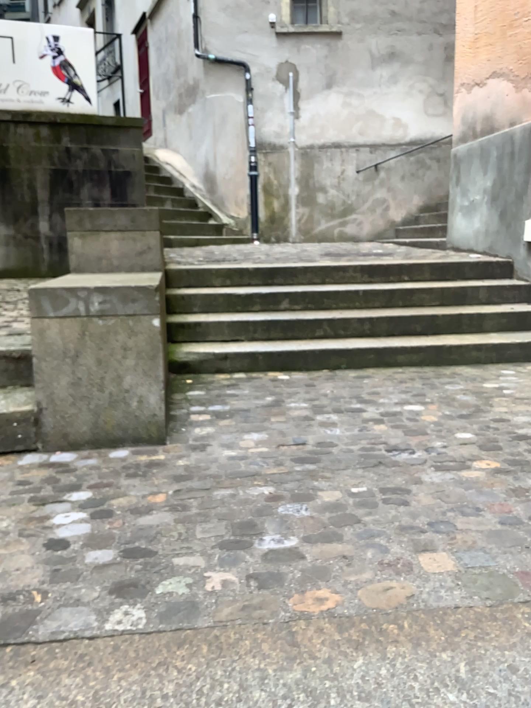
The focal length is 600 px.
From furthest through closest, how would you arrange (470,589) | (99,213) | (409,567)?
(99,213), (409,567), (470,589)

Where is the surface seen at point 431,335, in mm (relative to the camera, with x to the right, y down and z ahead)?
(1137, -79, 4055)

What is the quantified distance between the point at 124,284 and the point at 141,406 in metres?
0.50

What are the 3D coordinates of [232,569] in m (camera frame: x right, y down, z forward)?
(-0.08, 0.57, 1.52)

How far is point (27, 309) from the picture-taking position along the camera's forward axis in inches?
91.7

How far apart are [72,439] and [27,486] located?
38 centimetres

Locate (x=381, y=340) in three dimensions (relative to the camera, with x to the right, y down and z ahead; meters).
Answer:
(0.79, -0.04, 4.00)

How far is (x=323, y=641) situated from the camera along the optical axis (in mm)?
1254

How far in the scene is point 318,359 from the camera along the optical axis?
383cm

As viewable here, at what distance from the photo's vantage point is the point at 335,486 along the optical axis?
2020 millimetres

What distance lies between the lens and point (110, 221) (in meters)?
3.24

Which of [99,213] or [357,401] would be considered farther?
[99,213]

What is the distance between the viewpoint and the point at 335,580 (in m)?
1.47

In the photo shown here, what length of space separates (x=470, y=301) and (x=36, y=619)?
3746 millimetres

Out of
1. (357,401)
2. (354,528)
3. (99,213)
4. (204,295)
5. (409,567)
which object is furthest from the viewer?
(204,295)

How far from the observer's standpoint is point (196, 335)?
3.94m

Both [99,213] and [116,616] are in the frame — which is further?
[99,213]

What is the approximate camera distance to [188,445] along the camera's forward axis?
244cm

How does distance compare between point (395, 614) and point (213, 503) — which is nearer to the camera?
point (395, 614)

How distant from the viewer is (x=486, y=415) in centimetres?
276

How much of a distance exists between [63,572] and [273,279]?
325 centimetres

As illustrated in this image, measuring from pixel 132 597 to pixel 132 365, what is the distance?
1.13 m

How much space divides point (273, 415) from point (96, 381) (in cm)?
87
